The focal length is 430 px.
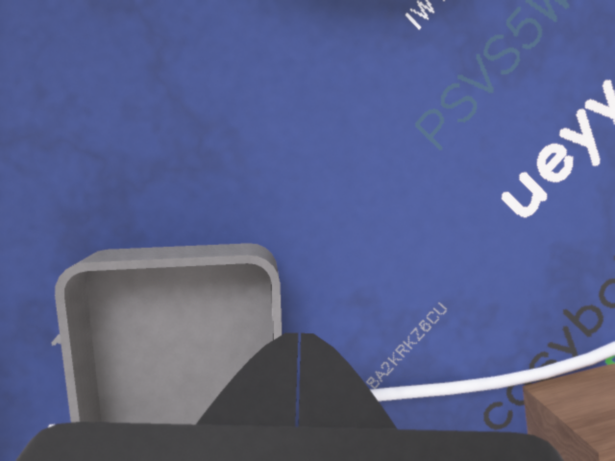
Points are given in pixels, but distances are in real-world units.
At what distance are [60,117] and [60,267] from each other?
6.1 centimetres

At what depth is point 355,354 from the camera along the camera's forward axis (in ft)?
0.657

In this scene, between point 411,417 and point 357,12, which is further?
point 411,417

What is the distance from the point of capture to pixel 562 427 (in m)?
0.186

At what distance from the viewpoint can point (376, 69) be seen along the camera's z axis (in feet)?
0.590

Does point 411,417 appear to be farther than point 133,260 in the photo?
Yes

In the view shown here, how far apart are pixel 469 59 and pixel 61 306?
0.623ft

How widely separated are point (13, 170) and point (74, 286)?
0.052 metres

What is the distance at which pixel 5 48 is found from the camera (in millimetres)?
164

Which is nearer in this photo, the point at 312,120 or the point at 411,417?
the point at 312,120

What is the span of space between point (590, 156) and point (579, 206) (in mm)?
23

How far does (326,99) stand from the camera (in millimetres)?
180

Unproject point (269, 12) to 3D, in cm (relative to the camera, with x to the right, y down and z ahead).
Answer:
(-1.5, -8.7, 17.2)

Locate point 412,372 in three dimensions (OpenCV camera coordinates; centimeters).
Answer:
(5.0, 6.7, 20.5)

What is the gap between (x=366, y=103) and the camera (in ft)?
0.596

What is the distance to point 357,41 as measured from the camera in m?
0.177

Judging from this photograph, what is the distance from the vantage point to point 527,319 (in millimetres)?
207
